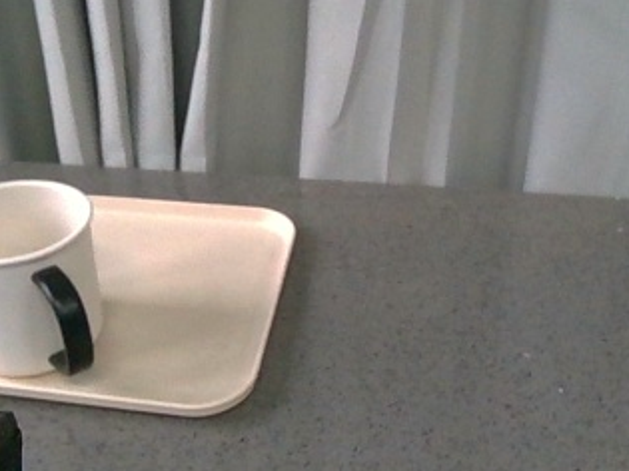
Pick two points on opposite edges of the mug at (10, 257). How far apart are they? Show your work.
Real span ≈ 12.3 cm
Edge pixels: (4, 181), (21, 376)
Span in pixels = √((21 - 4)² + (376 - 181)²) = 196 px
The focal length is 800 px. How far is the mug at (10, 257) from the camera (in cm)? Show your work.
Distance = focal length × real span / span in pixels = 800 × 12.3 / 196 = 50.2 cm
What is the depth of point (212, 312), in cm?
53.1
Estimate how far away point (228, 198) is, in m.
0.68
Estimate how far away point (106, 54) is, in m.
0.66
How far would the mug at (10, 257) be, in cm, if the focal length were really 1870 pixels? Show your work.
Distance = focal length × real span / span in pixels = 1870 × 12.3 / 196 = 117.4 cm
